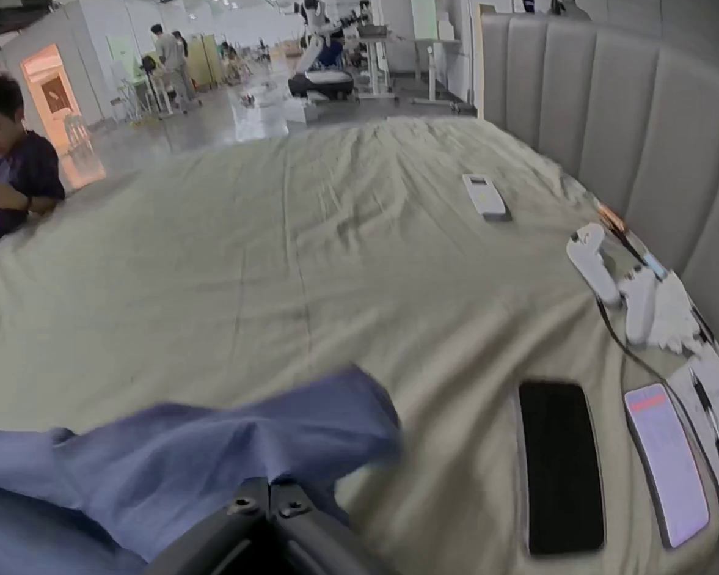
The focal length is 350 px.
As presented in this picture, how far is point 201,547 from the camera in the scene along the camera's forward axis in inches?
2.18

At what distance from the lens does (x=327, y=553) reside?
0.198 feet

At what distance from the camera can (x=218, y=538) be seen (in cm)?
6.0

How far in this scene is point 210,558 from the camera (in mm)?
54
